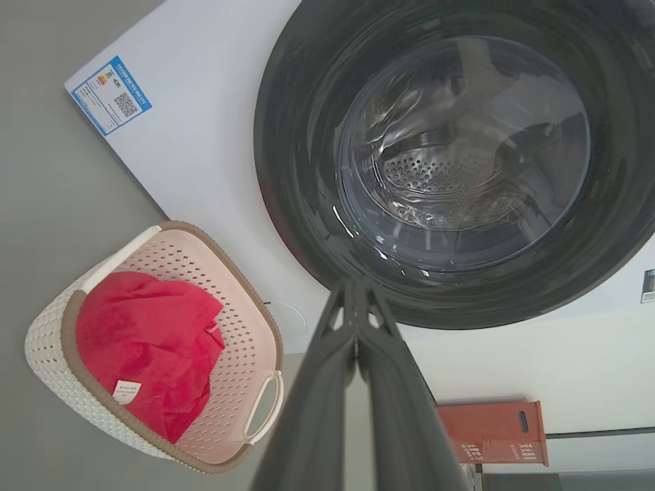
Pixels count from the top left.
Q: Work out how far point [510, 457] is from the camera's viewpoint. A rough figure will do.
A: ~59 in
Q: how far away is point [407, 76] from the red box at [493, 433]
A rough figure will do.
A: ~65 in
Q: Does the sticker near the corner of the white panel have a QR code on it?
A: Yes, it does.
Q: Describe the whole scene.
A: The view is tilted, with a white washing machine and its large dark-rimmed glass door filling much of the upper part. A light-coloured perforated basket with a red cloth in it sits at the lower left, and an orange-red container is at the lower right. Dark gripper fingers reach in from the bottom edge against a plain grey floor.
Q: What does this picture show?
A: A gripper points toward a white front-loading washing machine with a dark round door, next to a basket holding red fabric.
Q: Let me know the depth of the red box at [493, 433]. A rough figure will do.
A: ~57 in
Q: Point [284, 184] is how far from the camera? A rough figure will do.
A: ~17 in
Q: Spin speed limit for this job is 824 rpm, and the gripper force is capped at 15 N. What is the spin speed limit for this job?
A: The spin speed limit is 824 rpm.
